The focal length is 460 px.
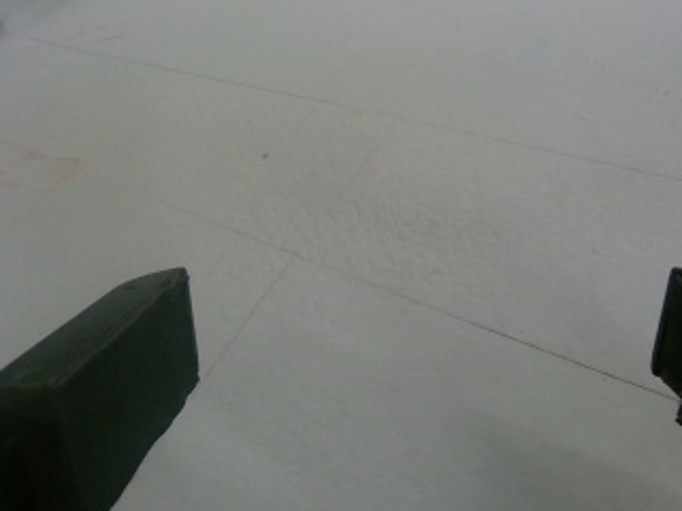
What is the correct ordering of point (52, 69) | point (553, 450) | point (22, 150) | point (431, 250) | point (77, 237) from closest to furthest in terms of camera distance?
point (553, 450) < point (431, 250) < point (77, 237) < point (22, 150) < point (52, 69)

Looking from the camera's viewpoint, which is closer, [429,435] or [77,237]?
[429,435]

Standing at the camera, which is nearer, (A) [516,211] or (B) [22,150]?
(A) [516,211]

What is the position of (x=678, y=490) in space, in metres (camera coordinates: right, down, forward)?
(0.093, 0.065, 0.119)

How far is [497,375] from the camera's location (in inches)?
5.84

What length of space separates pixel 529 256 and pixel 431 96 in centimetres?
11.0

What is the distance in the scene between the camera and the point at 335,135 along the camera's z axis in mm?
236

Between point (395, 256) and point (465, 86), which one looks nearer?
point (395, 256)

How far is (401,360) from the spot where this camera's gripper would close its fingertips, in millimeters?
56

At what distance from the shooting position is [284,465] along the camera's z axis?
14.7 centimetres

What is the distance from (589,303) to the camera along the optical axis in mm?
155

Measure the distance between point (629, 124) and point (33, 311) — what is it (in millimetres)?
275

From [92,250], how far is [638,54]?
0.940 feet

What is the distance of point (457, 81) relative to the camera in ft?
0.797

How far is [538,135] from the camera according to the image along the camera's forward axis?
20.8 cm

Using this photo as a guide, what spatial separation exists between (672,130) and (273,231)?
0.183 metres

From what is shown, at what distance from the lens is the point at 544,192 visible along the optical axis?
0.616ft

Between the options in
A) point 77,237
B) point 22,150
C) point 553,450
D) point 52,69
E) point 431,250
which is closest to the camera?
point 553,450

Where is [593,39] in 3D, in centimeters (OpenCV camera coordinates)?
(13.9, -11.9, 24.2)

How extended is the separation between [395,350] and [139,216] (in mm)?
143

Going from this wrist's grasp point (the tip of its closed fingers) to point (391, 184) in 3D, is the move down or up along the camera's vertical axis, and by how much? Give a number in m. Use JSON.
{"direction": "up", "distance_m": 0.039}

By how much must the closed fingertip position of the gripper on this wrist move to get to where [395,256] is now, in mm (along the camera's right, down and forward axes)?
(3, -6, 73)

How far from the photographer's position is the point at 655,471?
0.123 meters

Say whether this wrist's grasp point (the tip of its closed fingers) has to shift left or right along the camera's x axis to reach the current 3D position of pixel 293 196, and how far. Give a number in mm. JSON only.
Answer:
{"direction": "left", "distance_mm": 40}

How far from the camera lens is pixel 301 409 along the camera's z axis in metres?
0.156

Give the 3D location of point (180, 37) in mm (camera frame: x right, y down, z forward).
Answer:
(-112, -153, 333)

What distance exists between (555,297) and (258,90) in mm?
201
